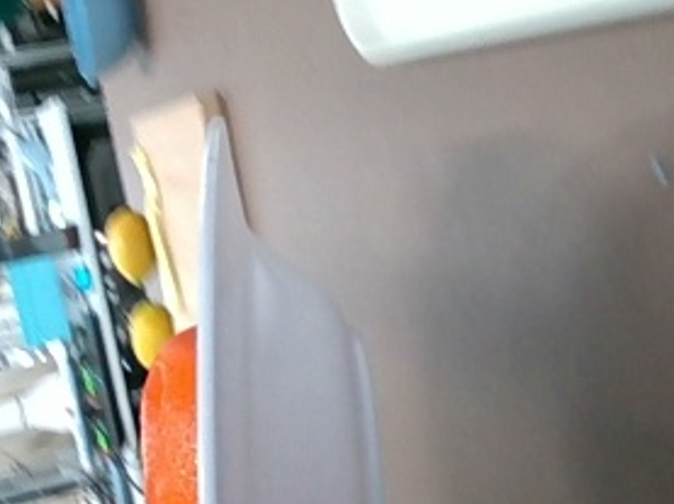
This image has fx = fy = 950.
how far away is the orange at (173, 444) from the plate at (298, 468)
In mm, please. 63mm.
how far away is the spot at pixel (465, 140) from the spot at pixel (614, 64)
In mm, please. 94mm.
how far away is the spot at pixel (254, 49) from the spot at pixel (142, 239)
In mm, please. 509mm.
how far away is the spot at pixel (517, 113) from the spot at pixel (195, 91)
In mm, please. 479mm.
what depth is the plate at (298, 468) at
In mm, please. 179mm.
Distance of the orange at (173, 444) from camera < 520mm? Yes.
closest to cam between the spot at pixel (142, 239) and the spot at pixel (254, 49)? The spot at pixel (254, 49).
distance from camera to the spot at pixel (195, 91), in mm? 765mm.
